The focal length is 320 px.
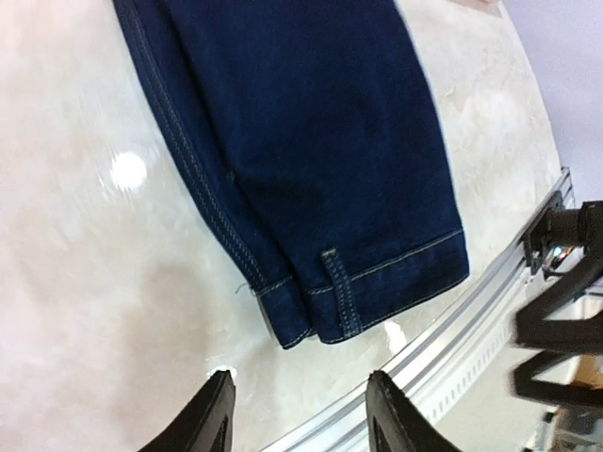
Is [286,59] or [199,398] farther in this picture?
[286,59]

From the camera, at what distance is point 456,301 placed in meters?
0.299

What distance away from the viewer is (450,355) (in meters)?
0.295

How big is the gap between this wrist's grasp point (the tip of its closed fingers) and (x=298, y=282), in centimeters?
10.3

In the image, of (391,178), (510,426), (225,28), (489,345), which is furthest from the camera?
(510,426)

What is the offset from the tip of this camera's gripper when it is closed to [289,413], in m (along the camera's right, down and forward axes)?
(-0.008, 0.094, 0.121)

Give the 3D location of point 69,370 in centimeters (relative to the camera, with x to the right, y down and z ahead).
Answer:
(-14.3, 9.3, 14.9)

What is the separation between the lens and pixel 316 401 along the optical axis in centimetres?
22.3

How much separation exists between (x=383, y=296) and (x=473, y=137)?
235 millimetres

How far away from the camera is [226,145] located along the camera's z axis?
0.182 metres

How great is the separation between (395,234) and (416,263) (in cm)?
2.8

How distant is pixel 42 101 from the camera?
14.7cm

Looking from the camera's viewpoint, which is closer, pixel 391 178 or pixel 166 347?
pixel 166 347

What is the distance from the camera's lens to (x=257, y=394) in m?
0.203

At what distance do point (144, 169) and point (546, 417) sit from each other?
0.857 metres

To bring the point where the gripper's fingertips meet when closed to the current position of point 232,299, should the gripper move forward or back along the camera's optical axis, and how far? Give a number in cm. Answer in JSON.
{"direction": "forward", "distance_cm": 10.7}

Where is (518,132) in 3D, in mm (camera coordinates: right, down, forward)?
(324, -131, 385)

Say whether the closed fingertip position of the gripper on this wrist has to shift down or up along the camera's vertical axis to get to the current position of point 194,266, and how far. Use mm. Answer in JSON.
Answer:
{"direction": "up", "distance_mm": 25}

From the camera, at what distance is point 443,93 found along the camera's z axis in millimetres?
303

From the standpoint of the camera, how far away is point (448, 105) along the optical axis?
0.305 meters

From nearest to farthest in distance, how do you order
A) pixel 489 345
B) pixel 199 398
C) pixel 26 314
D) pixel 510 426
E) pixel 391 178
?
pixel 199 398
pixel 26 314
pixel 391 178
pixel 489 345
pixel 510 426

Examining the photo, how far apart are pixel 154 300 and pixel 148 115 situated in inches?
4.53

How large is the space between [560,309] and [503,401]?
406 mm

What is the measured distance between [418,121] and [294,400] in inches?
9.31

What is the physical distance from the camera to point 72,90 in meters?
0.156

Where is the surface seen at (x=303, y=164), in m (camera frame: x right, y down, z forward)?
(0.003, -0.035, 0.199)
